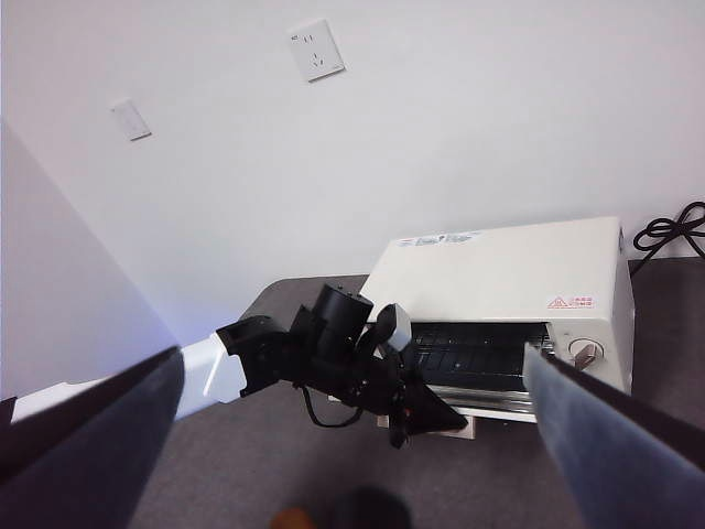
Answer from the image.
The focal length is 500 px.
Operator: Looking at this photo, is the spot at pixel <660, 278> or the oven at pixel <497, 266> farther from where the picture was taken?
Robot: the spot at pixel <660, 278>
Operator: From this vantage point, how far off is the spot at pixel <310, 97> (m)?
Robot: 0.960 meters
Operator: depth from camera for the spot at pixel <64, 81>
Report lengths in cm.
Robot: 117.9 centimeters
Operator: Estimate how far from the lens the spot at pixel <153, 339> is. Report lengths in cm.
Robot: 167.1 centimeters
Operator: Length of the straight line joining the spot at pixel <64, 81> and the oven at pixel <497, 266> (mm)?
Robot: 1107 millimeters
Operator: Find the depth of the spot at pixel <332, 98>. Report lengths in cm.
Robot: 94.2 centimeters
